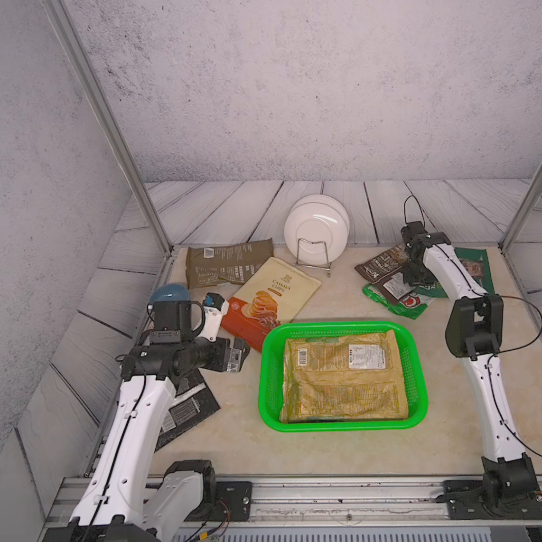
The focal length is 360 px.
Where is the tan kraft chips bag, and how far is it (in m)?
(351, 376), 0.886 m
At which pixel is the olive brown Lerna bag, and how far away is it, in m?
(229, 263), 1.171 m
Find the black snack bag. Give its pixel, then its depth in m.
(194, 401), 0.884 m
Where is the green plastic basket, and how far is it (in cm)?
(272, 346), 89.4 cm
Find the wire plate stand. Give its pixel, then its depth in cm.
(328, 267), 114.4 cm
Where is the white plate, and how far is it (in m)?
(316, 229), 1.087 m
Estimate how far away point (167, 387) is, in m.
0.51
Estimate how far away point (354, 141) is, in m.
0.98
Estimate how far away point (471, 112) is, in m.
0.93
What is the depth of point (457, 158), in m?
1.02
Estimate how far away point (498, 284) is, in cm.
113.3
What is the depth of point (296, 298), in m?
1.09
